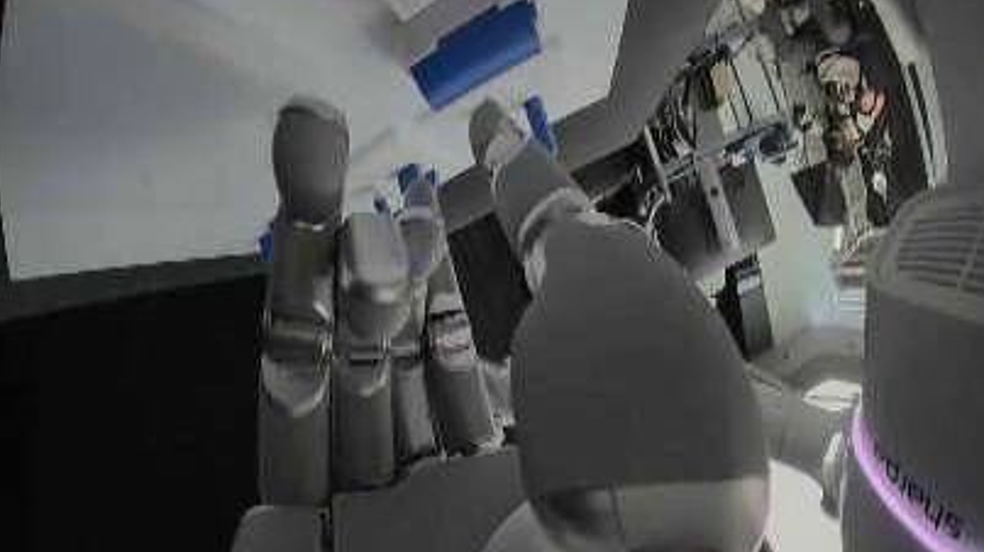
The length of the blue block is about 60 millimetres.
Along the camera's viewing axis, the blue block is 143 millimetres out.
